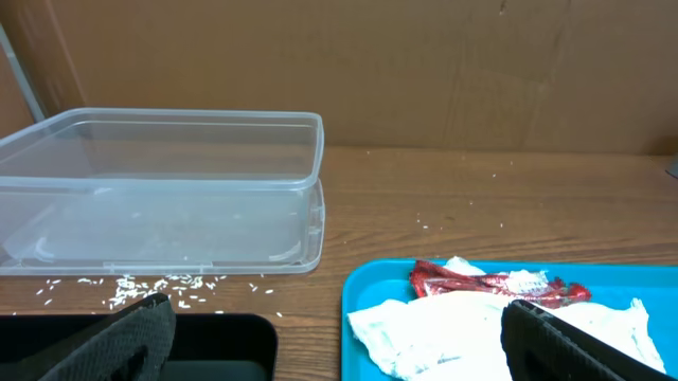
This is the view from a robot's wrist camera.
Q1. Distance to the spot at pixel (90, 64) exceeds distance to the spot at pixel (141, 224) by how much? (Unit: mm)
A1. by 221 mm

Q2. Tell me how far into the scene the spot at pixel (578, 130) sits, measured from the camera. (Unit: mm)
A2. 601 mm.

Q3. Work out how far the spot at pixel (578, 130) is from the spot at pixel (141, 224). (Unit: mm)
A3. approx 681 mm

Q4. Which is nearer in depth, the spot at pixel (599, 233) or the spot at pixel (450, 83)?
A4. The closer one is the spot at pixel (599, 233).

